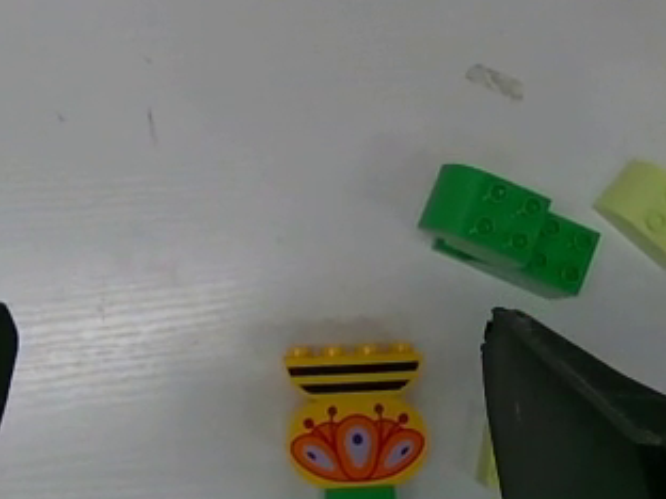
How far does the camera sit from the spot at 101,210?

40.4 centimeters

20 centimeters: is the spot at 590,218 farther than that from the camera? Reply YES or NO.

YES

Quick check: how far is the spot at 485,483 from the spot at 378,261?

11.5 centimeters

In this picture, how far from the camera is the spot at 33,43?

40.9 centimeters

Let me know the depth of the spot at 615,101.

43.6 centimeters

Please report the distance between the lens and the spot at 485,483.

39.9 centimeters

